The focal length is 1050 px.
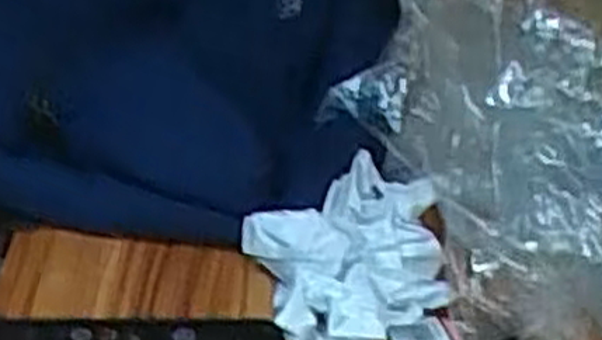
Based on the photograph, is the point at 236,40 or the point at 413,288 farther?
the point at 236,40

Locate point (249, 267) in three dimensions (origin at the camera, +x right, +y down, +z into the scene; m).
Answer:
(-0.030, 0.057, 0.614)

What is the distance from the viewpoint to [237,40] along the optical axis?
670 millimetres

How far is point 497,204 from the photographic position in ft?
1.977

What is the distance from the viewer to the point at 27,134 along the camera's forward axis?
629mm

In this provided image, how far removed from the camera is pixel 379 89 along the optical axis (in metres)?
0.603

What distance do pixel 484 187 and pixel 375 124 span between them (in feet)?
0.230

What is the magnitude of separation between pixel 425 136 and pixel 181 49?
0.606 ft

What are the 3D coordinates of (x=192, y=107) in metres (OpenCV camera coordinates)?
(-0.068, -0.039, 0.655)

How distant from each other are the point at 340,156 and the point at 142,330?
15.8 cm

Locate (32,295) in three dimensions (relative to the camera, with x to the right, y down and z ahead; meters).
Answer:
(-0.158, 0.074, 0.610)

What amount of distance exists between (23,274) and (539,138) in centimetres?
30.3

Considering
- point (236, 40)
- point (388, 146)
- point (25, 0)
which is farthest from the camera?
point (25, 0)

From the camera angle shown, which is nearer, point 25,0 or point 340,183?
point 340,183

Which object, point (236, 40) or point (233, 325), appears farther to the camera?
point (236, 40)

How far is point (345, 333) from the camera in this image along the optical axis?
541 millimetres

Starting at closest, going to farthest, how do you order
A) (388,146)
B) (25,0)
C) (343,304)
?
(343,304), (388,146), (25,0)

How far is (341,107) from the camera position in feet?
1.964

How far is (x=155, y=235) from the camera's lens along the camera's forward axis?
2.080 feet

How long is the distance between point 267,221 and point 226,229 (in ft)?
0.114

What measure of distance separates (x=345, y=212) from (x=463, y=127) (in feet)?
0.274

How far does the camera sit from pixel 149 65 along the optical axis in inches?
27.36

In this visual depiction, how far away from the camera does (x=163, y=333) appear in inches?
21.78
